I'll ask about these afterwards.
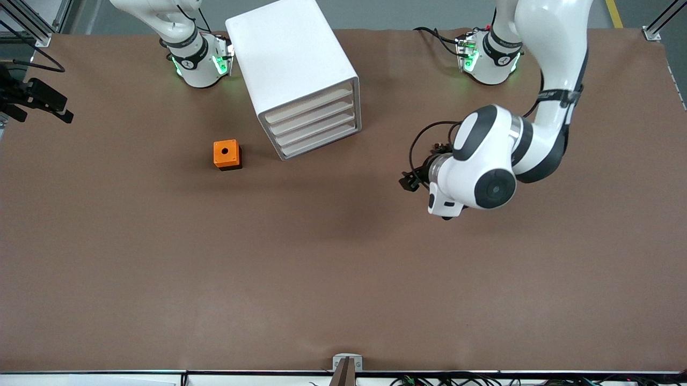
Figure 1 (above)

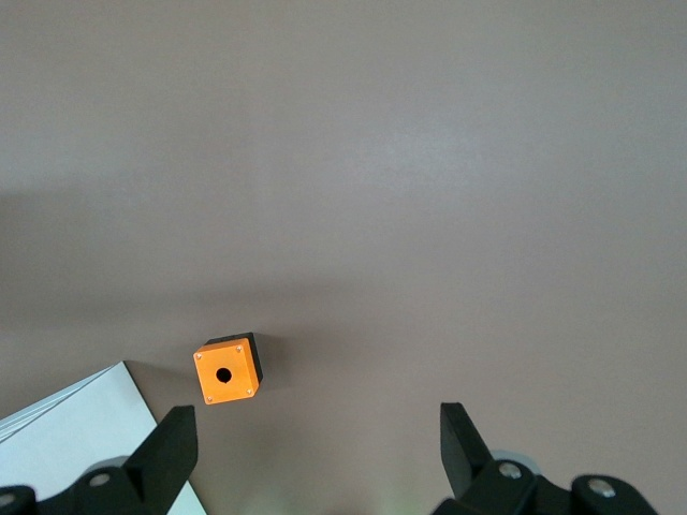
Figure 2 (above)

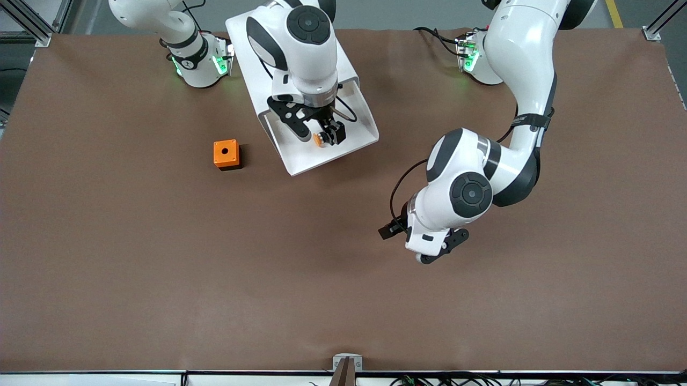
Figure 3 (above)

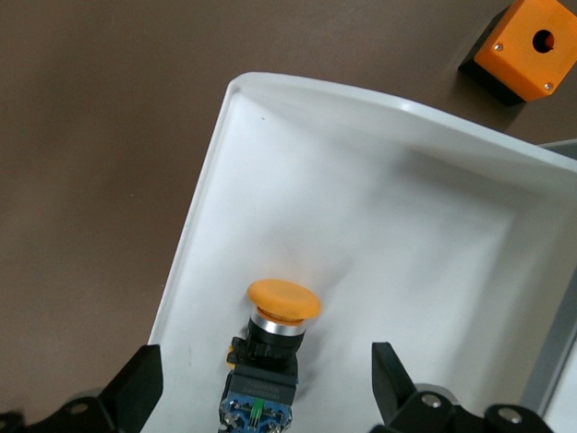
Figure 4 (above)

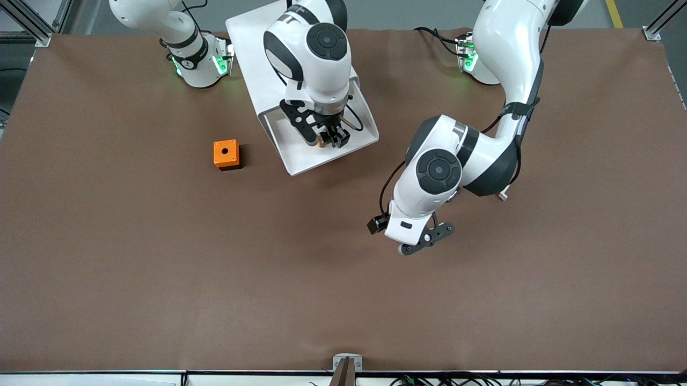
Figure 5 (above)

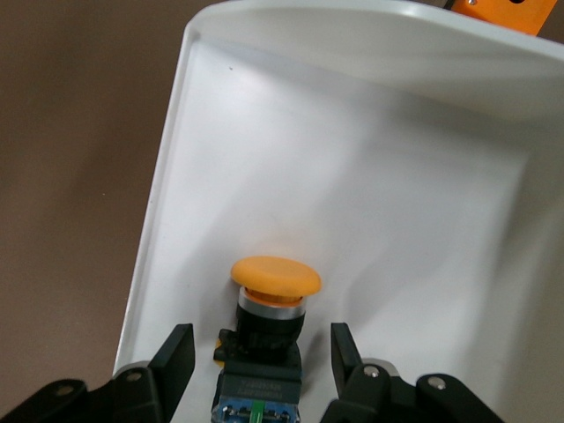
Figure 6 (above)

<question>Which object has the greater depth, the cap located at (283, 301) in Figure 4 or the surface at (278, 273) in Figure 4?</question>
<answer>The surface at (278, 273) in Figure 4.</answer>
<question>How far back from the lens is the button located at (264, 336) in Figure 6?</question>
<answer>~13.3 centimetres.</answer>
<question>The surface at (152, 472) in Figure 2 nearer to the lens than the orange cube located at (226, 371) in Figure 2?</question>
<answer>Yes.</answer>
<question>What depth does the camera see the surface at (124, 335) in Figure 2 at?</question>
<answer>~64.2 centimetres.</answer>
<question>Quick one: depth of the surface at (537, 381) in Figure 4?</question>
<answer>~17.7 centimetres.</answer>
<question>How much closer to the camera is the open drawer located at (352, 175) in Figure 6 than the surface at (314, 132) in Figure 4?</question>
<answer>3.0 centimetres.</answer>
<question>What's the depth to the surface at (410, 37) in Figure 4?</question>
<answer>~39.7 centimetres.</answer>
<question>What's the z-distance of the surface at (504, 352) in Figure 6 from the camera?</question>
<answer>~17.6 centimetres.</answer>
